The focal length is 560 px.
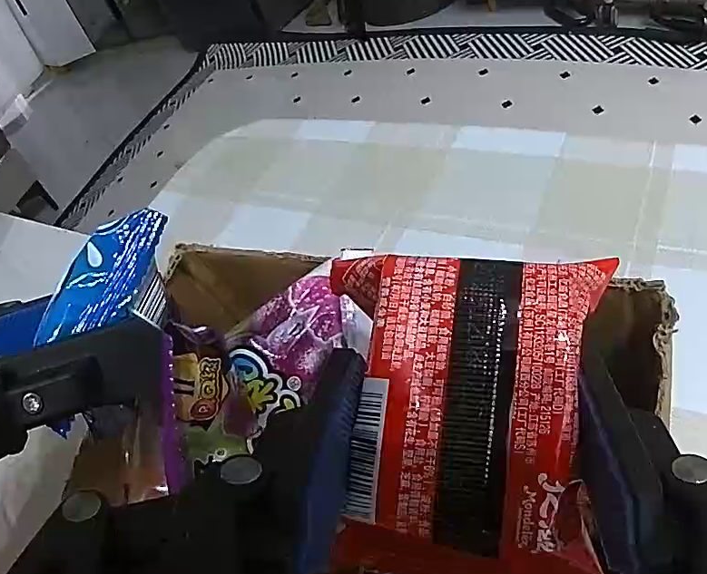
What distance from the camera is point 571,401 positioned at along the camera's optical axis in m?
0.100

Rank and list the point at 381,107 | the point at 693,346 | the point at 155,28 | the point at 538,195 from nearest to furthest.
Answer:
the point at 693,346 → the point at 538,195 → the point at 381,107 → the point at 155,28

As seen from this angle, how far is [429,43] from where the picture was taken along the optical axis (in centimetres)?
163.9

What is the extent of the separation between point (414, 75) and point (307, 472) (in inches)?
63.88

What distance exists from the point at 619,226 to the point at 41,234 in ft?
2.974

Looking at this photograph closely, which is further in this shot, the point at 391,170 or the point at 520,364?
the point at 391,170

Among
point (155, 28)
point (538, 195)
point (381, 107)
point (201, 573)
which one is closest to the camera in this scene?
point (201, 573)

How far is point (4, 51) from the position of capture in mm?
3008

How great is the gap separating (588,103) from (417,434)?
52.09 inches

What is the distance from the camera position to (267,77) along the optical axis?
6.257 feet

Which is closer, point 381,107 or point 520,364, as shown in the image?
point 520,364

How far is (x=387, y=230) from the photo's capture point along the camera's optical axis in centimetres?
39.7

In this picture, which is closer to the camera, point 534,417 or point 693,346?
point 534,417

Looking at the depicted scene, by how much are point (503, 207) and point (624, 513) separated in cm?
31.7

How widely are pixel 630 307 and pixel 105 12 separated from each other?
10.207ft

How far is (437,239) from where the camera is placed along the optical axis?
0.373 meters

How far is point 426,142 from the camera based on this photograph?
446mm

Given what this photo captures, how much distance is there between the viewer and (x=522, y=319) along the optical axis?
112 mm

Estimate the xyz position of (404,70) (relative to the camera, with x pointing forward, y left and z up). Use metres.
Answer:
(1.597, -0.140, 0.655)

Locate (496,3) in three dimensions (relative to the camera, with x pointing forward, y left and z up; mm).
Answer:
(1638, -451, 945)

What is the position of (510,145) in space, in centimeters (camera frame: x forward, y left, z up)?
(40.5, -11.9, 10.8)

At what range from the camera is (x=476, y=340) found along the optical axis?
0.367 ft
